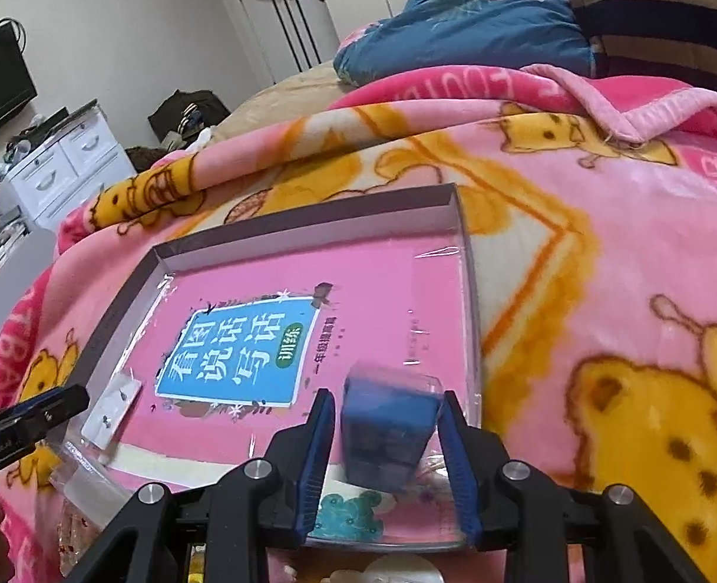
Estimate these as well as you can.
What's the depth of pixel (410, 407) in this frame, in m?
roughly 0.107 m
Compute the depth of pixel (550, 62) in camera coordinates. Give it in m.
roughly 0.379 m
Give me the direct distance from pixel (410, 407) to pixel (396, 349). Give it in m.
roughly 0.095 m
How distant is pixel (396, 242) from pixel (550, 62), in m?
roughly 0.384 m
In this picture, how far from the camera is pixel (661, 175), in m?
roughly 0.231 m
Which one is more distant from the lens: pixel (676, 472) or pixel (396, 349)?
pixel (396, 349)
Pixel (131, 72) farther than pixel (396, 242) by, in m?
roughly 1.309 m
